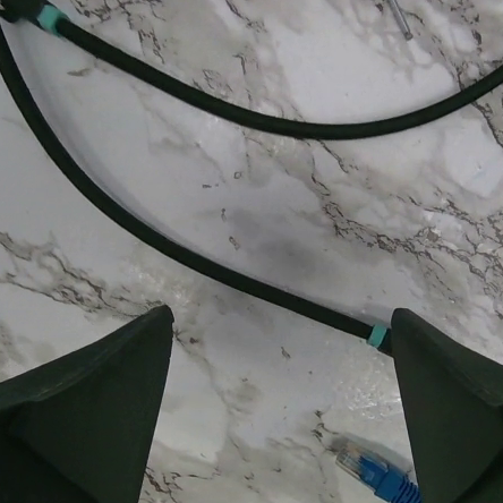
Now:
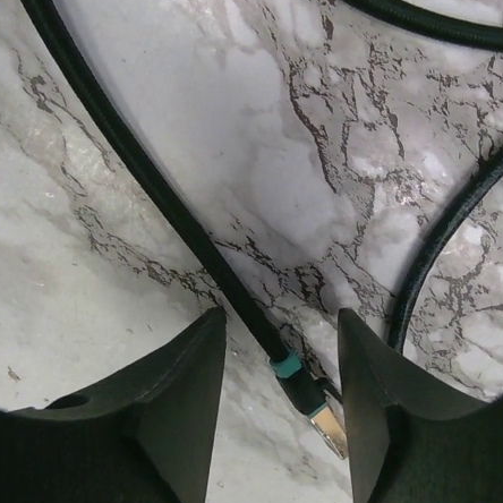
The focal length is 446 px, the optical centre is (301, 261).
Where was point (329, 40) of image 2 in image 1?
[479, 45]
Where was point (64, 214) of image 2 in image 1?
[315, 212]
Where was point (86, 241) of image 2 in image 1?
[332, 230]
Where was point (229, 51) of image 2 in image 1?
[413, 70]
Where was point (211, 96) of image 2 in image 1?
[406, 103]
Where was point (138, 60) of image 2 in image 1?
[356, 92]
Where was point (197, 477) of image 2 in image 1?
on the gripper
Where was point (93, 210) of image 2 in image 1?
[335, 204]
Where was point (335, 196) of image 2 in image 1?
out of view
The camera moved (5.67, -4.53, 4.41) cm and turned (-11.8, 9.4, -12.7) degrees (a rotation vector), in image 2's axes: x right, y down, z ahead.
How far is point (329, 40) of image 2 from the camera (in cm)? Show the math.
Same point in image 1: (479, 45)
Lens distortion: small
Corrected for the turn = (479, 45) rotated by (11.8, -9.4, 12.7) degrees = (470, -22)
Shift in x = 470 − 329 = 141 px
Pixels from centre = 470 − 301 = 169 px
Depth = (focal length × move right − pixels from centre × move ahead) ÷ shift = (446 × 5.67 − 169 × 4.41) ÷ 141 = (2528.82 − 745.29) ÷ 141 = 1783.53 ÷ 141 = 12.6 cm
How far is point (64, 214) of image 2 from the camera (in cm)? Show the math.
Same point in image 1: (315, 212)
Lens distortion: small
Corrected for the turn = (315, 212) rotated by (11.8, -9.4, 12.7) degrees = (262, 112)
Shift in x = 262 − 64 = 198 px
Pixels from centre = 262 − 301 = -39 px
Depth = (focal length × move right − pixels from centre × move ahead) ÷ shift = (446 × 5.67 − (-39) × 4.41) ÷ 198 = (2528.82 − (-171.99)) ÷ 198 = 2700.81 ÷ 198 = 13.6 cm
